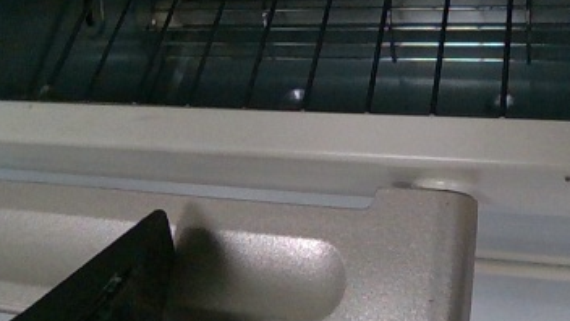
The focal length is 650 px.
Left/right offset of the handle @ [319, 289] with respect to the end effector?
left: 0.6 in
